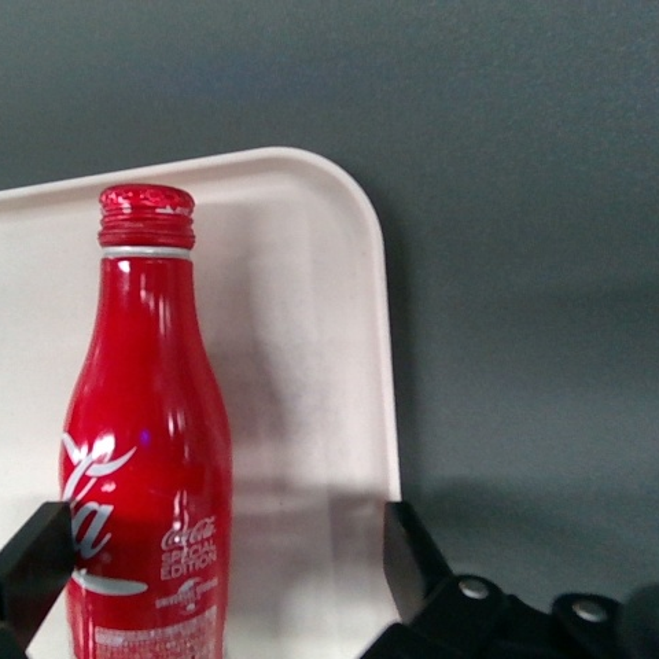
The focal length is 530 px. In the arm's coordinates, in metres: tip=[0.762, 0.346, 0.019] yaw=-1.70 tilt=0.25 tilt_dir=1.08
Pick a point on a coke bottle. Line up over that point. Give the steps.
Coke bottle: pixel (147, 453)
Spot straight below the gripper: (222, 512)
Offset right in the picture ≈ -0.013 m
Offset up in the picture ≈ 0.023 m
Picture right, in the arm's axes = (cos(yaw), sin(yaw)) = (cos(-1.70), sin(-1.70)) = (-0.129, -0.992)
Picture up, in the arm's axes = (-sin(yaw), cos(yaw)) = (0.992, -0.129)
Move = offset right * picture right + offset up * picture up = -0.013 * (-0.129, -0.992) + 0.023 * (0.992, -0.129) = (0.024, 0.010) m
Goal = tip + move = (0.762, 0.346) + (0.024, 0.010) = (0.786, 0.356) m
Length of the move = sqrt(0.024^2 + 0.010^2) = 0.026 m
Already lined up (within 0.02 m)? 0.026 >= 0.02, so no
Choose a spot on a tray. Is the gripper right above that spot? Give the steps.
Tray: pixel (332, 273)
Spot straight below the gripper: (222, 512)
Offset right in the picture ≈ 0.030 m
Offset up in the picture ≈ 0.071 m
Picture right, in the arm's axes = (cos(yaw), sin(yaw)) = (cos(-1.70), sin(-1.70)) = (-0.129, -0.992)
Picture up, in the arm's axes = (-sin(yaw), cos(yaw)) = (0.992, -0.129)
Move = offset right * picture right + offset up * picture up = 0.030 * (-0.129, -0.992) + 0.071 * (0.992, -0.129) = (0.067, -0.039) m
Goal = tip + move = (0.762, 0.346) + (0.067, -0.039) = (0.829, 0.307) m
Length of the move = sqrt(0.067^2 + (-0.039)^2) = 0.078 m
Lined up (within 0.02 m)? 0.078 >= 0.02, so no
